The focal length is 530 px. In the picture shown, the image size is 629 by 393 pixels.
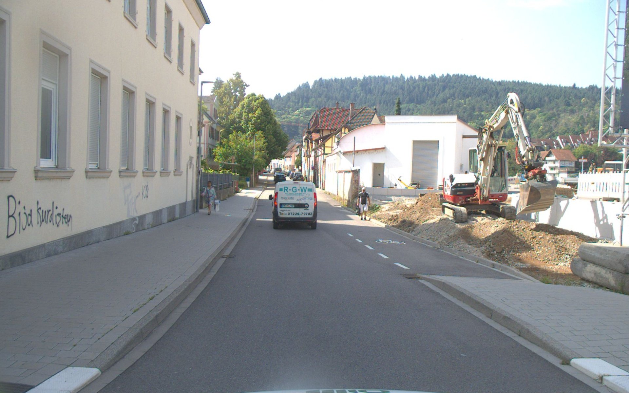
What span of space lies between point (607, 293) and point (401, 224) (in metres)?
15.7

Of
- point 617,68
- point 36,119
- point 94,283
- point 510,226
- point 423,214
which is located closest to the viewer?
point 94,283

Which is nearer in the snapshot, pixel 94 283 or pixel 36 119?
pixel 94 283

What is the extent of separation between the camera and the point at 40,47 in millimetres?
9612

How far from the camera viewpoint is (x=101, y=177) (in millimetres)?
12421

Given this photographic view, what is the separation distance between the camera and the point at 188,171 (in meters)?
24.0

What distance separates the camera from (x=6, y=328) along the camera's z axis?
5.21 meters

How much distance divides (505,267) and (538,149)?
15.9 ft

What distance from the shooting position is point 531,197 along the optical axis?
14.8m

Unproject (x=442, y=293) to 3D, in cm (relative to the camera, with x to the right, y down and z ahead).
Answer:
(190, 148, 820)

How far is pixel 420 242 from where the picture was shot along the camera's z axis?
709 inches

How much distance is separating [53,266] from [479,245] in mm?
10940

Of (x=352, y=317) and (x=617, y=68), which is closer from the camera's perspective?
(x=352, y=317)

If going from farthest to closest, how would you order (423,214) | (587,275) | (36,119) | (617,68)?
(423,214), (36,119), (587,275), (617,68)

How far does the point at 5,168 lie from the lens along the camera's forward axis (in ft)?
26.7

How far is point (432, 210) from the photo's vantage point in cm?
2440

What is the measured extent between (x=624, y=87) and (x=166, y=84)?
49.9 ft

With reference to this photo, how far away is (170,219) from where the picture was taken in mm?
20412

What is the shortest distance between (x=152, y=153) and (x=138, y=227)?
9.51 ft

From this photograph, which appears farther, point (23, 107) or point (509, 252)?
point (509, 252)

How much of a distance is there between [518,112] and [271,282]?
1022cm

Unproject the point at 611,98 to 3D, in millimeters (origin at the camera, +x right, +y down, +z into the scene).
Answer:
(4639, -1432, 8407)

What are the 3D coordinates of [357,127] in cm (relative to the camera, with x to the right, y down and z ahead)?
(428, -706, 5973)
